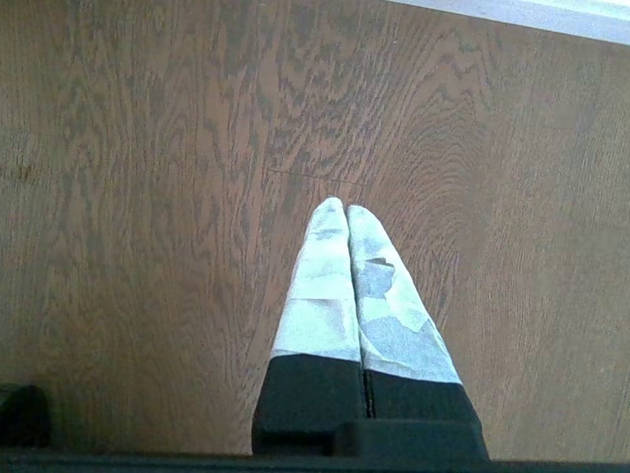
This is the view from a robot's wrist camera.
- estimated depth of pixel (599, 85) (inches): 20
- pixel (585, 333) ↔ pixel (236, 92) distance (inches): 22
- pixel (236, 92) observed depth (inches): 20
- 3D distance between pixel (599, 85) and pixel (140, 395) (inches): 28
- measured depth of pixel (461, 332) (inches): 22
